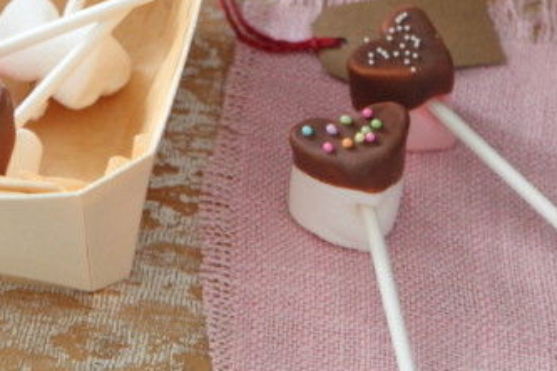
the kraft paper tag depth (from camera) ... 80.1 centimeters.
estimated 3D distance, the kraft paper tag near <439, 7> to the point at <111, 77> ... 10.0 centimeters.
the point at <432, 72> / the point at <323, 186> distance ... 4.4 centimeters.
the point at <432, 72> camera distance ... 74.0 centimeters.
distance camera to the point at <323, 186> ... 72.3 centimeters.
